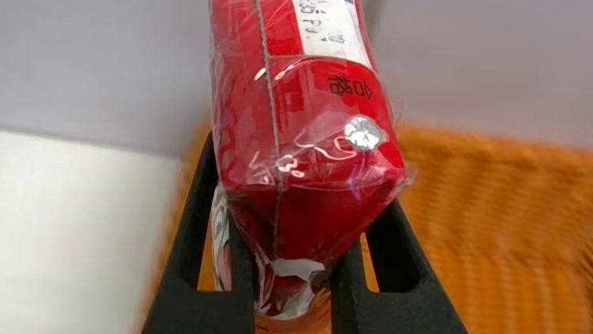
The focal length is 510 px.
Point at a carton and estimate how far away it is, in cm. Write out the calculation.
Location: (298, 120)
Opposite edges: (217, 163), (390, 116)
Apparent size = sqrt((390 - 217)**2 + (163 - 116)**2) = 179 px
Real size ~ 2.6 cm
Depth = focal length * real size / apparent size = 510 * 2.6 / 179 = 7.4 cm
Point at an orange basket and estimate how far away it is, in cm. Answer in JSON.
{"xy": [589, 276], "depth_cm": 32.8}
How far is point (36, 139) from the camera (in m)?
0.411
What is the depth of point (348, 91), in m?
0.074
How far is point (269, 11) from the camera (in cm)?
8.3
